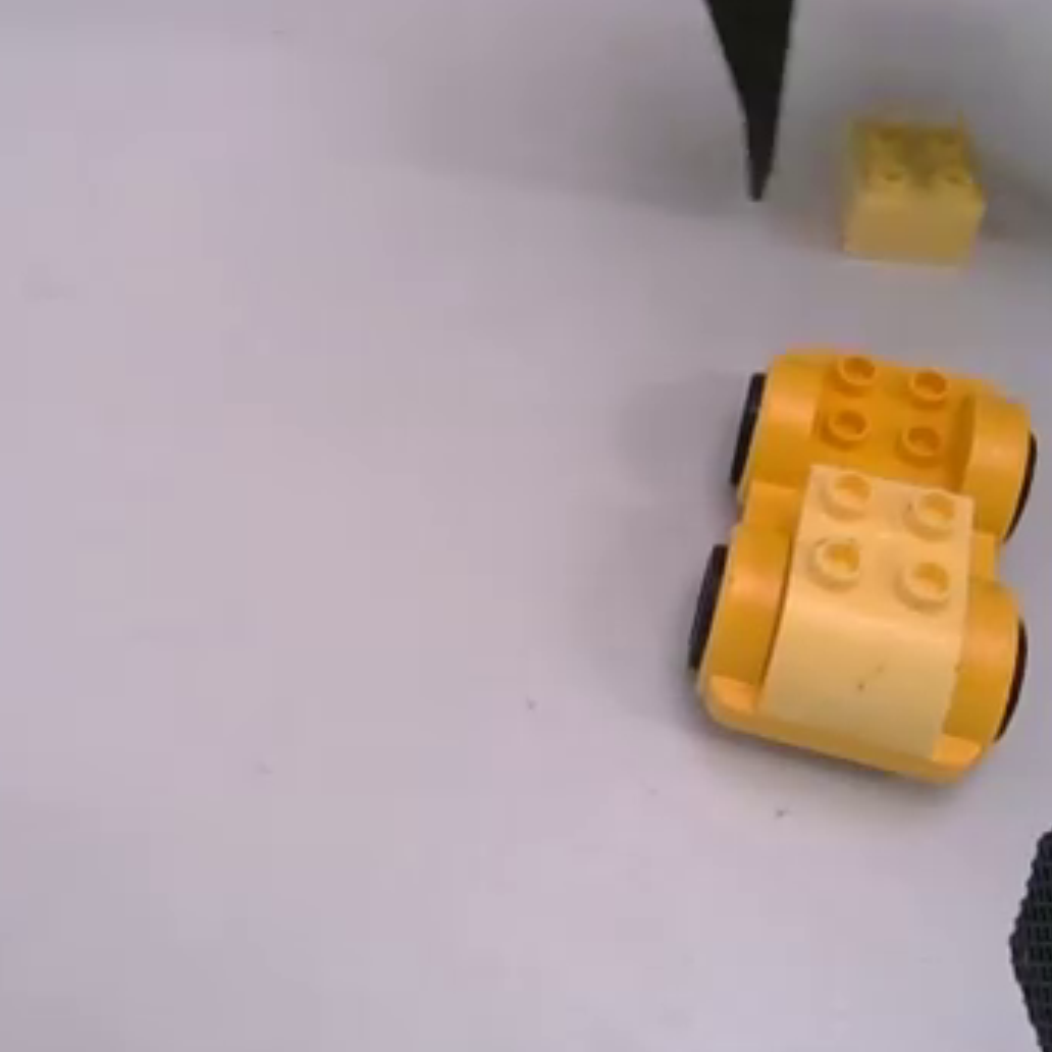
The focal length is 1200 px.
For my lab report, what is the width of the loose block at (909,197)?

3.4 centimeters.

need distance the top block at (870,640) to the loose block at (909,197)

14.4 centimeters.

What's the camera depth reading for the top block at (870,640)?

21.6 centimeters.

